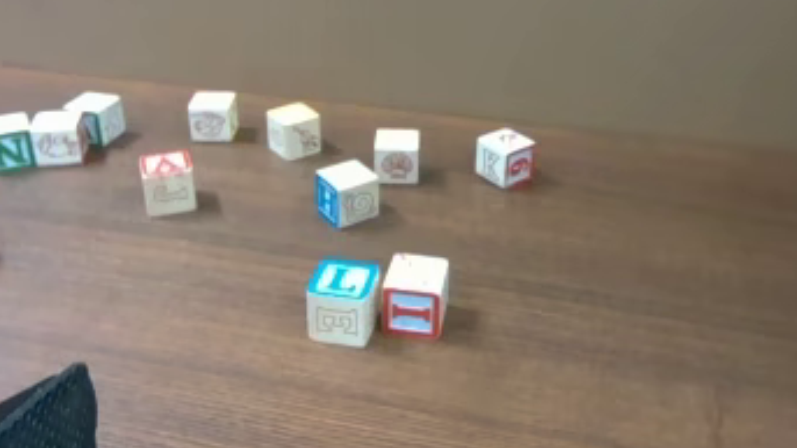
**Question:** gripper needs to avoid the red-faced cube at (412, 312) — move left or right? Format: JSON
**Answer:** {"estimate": "right"}

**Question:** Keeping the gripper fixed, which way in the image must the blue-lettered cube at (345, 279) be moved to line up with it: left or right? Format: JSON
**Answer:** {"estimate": "right"}

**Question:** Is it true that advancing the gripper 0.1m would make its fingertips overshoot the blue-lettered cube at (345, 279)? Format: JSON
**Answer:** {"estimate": false}

